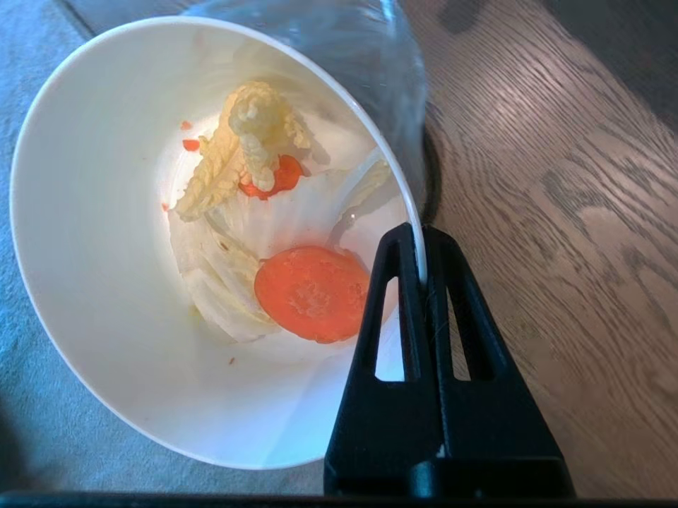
(1) Does the gap between the lens and the surface at x=625, y=311 exceed 80 centimetres?
Solution: No.
(2) Does the gap between the lens and the surface at x=599, y=274 exceed 20 centimetres?
Solution: Yes.
(3) Does the gap between the lens and the surface at x=527, y=154 exceed 30 centimetres?
Solution: Yes.
(4) Does the gap between the lens and the surface at x=501, y=240 exceed 100 centimetres?
Solution: No.
(5) Does the gap between the lens and the surface at x=587, y=407 exceed 95 centimetres?
Solution: No.
(6) Does the gap between the lens and the surface at x=534, y=235 exceed 80 centimetres?
Solution: No.
